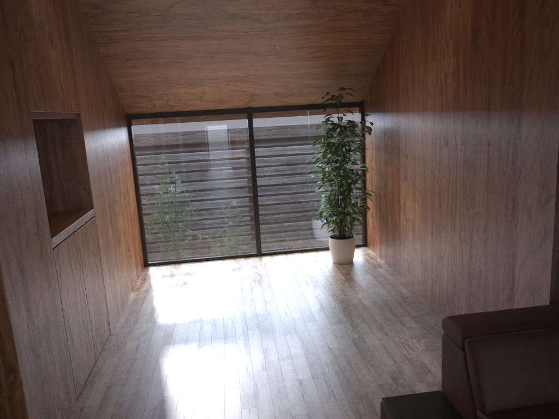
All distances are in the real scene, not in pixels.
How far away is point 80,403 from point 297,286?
6.70ft

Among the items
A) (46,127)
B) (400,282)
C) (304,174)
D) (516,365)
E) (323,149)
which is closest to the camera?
(516,365)

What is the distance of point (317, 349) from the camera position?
307 cm

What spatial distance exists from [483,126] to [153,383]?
2.39 meters

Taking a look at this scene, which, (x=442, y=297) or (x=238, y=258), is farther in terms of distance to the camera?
(x=238, y=258)

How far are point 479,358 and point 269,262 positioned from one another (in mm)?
3169

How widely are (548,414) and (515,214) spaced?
3.41ft

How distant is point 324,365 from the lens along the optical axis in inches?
113

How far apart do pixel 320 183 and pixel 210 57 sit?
1542 millimetres

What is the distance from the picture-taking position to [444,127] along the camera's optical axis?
3238 mm

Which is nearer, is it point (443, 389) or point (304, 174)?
point (443, 389)

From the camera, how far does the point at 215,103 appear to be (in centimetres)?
473

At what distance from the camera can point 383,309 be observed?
364cm

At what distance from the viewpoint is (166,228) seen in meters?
5.01

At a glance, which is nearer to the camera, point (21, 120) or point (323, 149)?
point (21, 120)

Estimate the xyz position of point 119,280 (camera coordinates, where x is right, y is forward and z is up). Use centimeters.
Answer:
(-134, 387, -54)

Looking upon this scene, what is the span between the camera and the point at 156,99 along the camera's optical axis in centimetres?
455

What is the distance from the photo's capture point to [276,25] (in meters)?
3.80

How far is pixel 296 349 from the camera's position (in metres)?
3.09

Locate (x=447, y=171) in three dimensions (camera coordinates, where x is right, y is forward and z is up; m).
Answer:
(1.07, 3.23, 0.27)

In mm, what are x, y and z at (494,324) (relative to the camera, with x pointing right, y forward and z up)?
(873, 2042, -473)

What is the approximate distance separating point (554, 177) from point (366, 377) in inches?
56.4

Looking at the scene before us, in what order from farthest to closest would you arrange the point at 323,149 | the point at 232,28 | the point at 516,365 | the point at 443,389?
1. the point at 323,149
2. the point at 232,28
3. the point at 443,389
4. the point at 516,365
